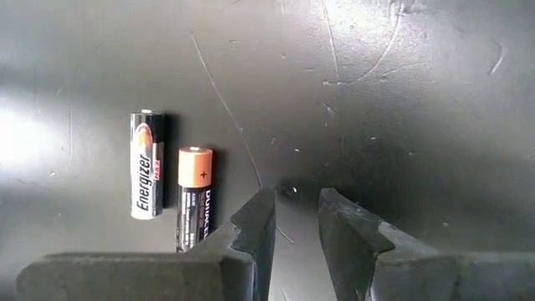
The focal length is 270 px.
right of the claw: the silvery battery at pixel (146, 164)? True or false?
False.
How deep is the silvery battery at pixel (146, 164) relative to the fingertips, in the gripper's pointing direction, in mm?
17 mm.
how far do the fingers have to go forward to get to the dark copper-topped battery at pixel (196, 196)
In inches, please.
0.3 in.
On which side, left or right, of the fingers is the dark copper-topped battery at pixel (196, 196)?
Left.
